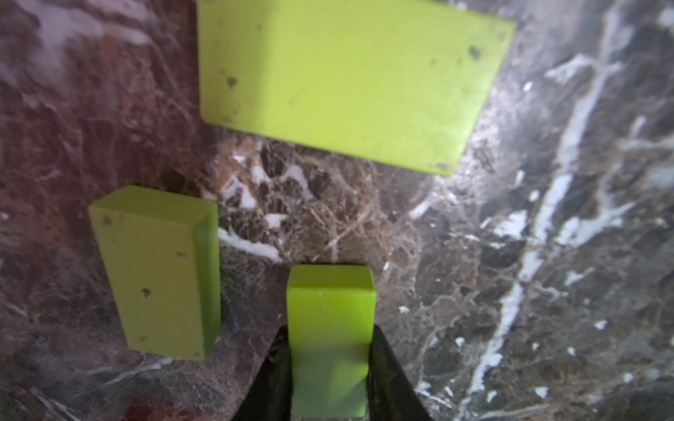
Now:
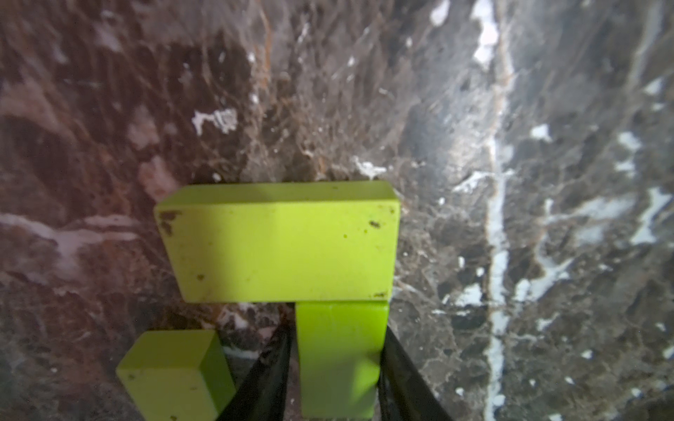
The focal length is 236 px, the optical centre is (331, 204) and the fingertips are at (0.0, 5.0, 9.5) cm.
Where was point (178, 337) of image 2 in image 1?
[170, 197]
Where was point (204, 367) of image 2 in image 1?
[196, 236]
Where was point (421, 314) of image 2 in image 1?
[453, 237]
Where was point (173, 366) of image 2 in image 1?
[162, 219]
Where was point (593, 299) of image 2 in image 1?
[634, 259]
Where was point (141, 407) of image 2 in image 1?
[109, 270]
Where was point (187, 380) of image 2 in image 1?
[176, 241]
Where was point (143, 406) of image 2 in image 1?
[113, 268]
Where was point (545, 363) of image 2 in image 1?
[556, 325]
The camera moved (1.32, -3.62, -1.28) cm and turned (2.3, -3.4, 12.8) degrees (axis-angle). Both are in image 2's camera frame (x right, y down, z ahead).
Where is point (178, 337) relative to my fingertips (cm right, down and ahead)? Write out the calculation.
Match in image 1: (170, 197)
Lens distortion: small
Corrected for the turn = (170, 197) rotated by (-2.3, 3.4, -12.8) degrees = (193, 240)
Shift in y = 240 - 337 = -97 px
Pixels from centre = 240 - 204 = 36 px
Depth = (focal length * move down - pixels from centre * move ahead) / shift = (236 * (-3.62) - 36 * (-1.28)) / (-97) = (-854.32 - (-46.08)) / (-97) = -808.24 / (-97) = 8.3 cm
Right of the camera ≈ -5.4 cm
Down from the camera ≈ 4.4 cm
Offset = (right, down, depth) - fingertips = (-5.4, 4.4, 8.3) - (0.0, 5.0, 9.5) = (-5.4, -0.6, -1.2) cm
Between the fingers? no
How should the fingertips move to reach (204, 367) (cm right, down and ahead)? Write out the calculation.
Match in image 1: (196, 236)
Lens distortion: small, but non-square pixels can throw off triangulation
Depth ≈ 8.5 cm
Right of the camera ≈ -4.6 cm
Down from the camera ≈ 5.5 cm
Offset = (right, down, depth) - fingertips = (-4.6, 5.5, 8.5) - (0.0, 5.0, 9.5) = (-4.6, 0.5, -1.0) cm
Between the fingers? maybe
